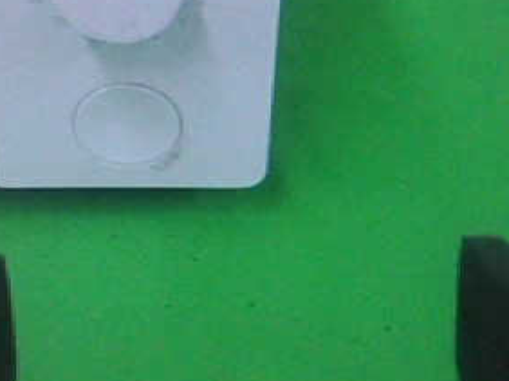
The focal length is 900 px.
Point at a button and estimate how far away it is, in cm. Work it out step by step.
Location: (127, 123)
Edge pixels: (74, 126), (181, 126)
Apparent size = 181 - 74 = 107 px
True size ≈ 3.5 cm
Distance = focal length * true size / apparent size = 900 * 3.5 / 107 = 29.4 cm
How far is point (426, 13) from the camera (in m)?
0.438
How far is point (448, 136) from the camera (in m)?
0.367
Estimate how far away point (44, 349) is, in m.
0.280
